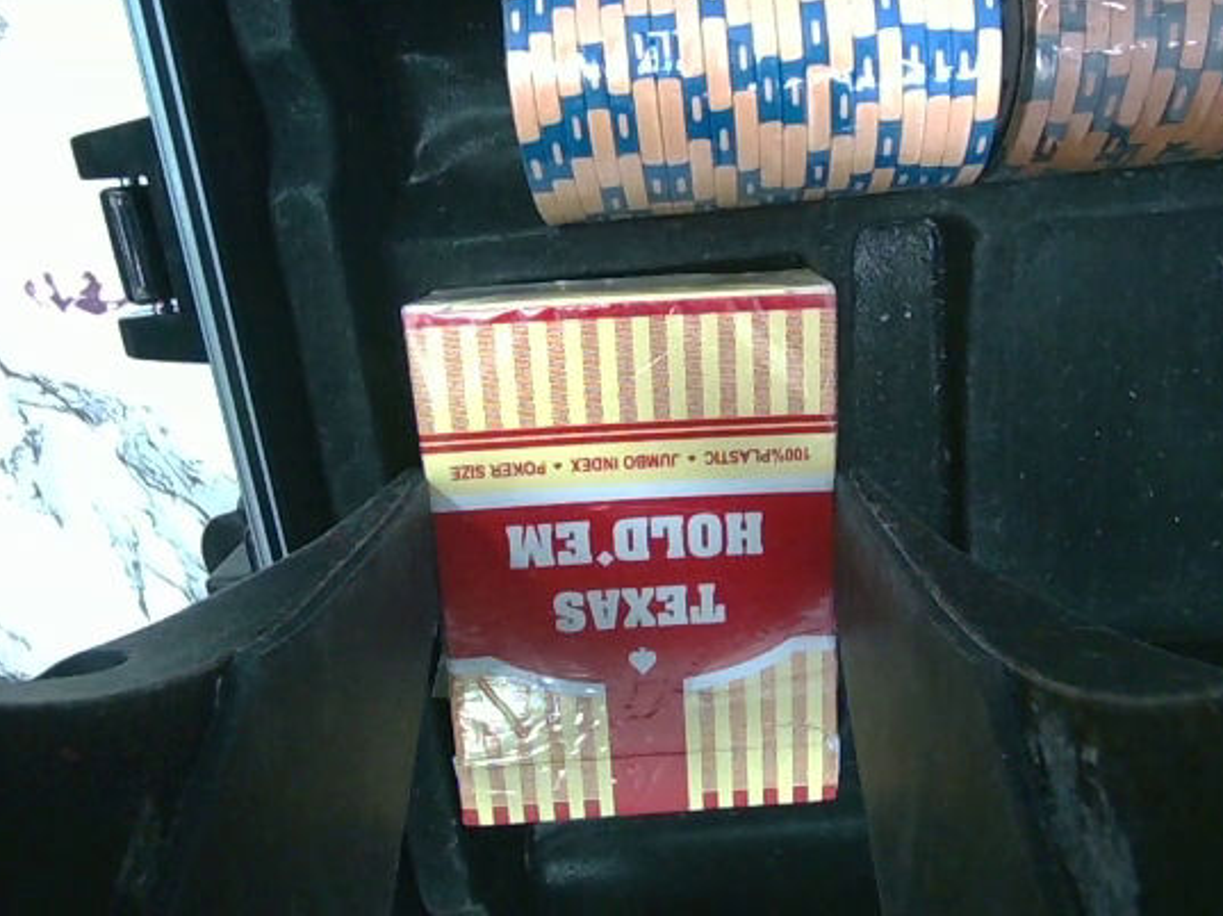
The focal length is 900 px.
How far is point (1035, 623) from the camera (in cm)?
8.3
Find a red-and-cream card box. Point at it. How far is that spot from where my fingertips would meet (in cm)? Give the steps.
Where the fingertips would meet: pixel (646, 493), depth: about 14.9 cm
Red-and-cream card box: pixel (631, 436), depth: about 13.8 cm
Forward = object depth - fingertip depth = 13.8 - 14.9 = -1.1 cm
Right of the fingertips: about -0.2 cm
Down from the fingertips: about -1.0 cm
Distance = sqrt(forward^2 + right^2 + down^2) = sqrt((-1.1)^2 + (-0.2)^2 + (-1.0)^2) = 1.5 cm
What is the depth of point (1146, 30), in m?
0.119
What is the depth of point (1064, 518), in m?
0.179
